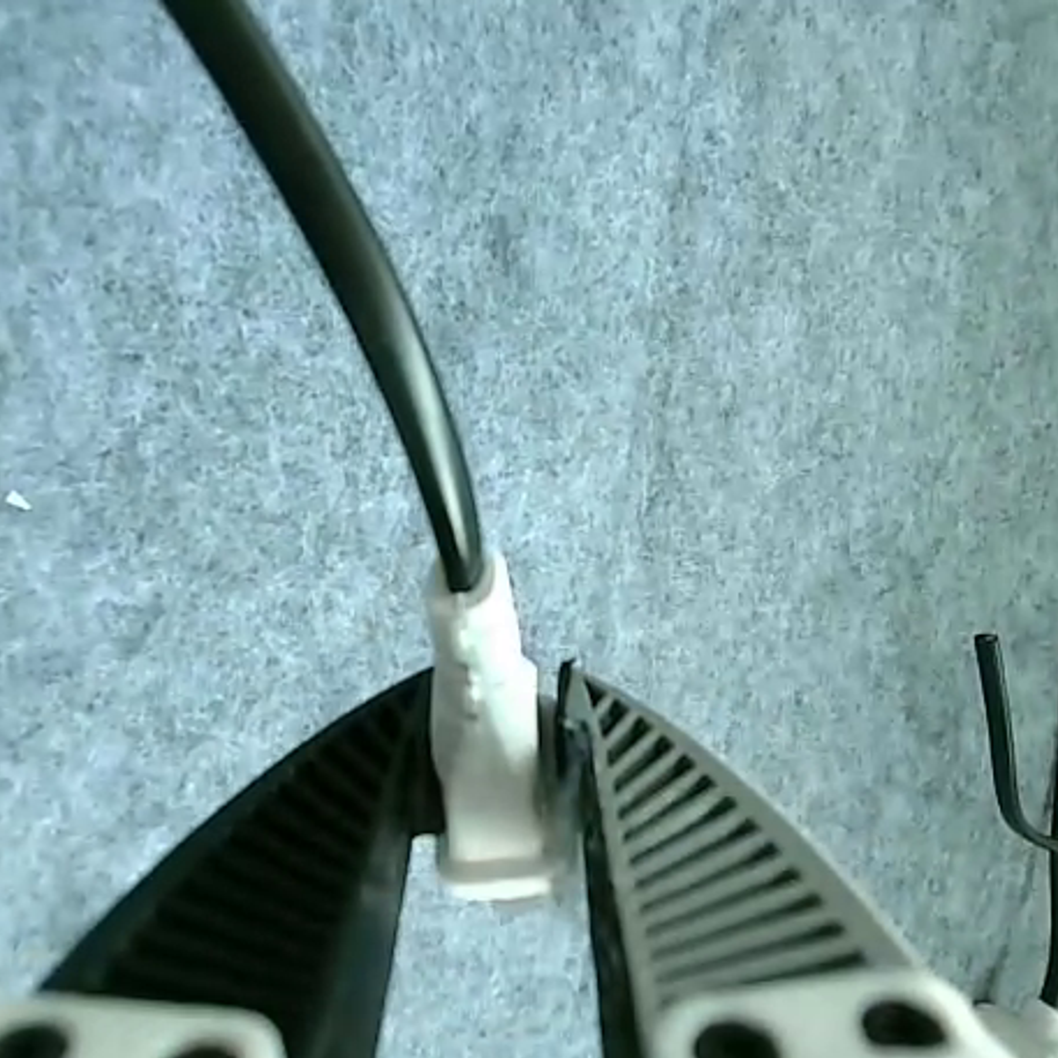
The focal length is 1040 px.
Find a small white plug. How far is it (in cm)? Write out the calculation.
Position in the image: (482, 767)
Endpoints: (429, 731), (538, 723)
Apparent size = √((538 − 429)² + (731 − 723)²) = 109 px
Physical size ≈ 1.2 cm
Depth = focal length × physical size / apparent size = 1040 × 1.2 / 109 = 11.4 cm
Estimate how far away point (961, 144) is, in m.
0.221
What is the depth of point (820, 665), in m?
0.230
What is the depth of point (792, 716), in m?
0.228
